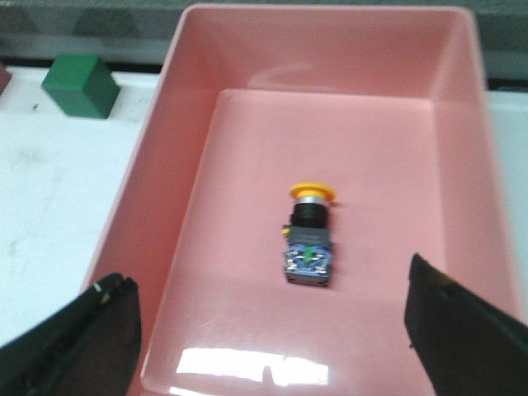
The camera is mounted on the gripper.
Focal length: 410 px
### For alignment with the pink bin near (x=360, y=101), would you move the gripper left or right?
Right

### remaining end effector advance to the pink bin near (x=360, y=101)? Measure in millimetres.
319 millimetres

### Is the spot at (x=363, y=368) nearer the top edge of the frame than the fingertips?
No

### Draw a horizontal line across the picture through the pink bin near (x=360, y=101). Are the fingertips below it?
Yes

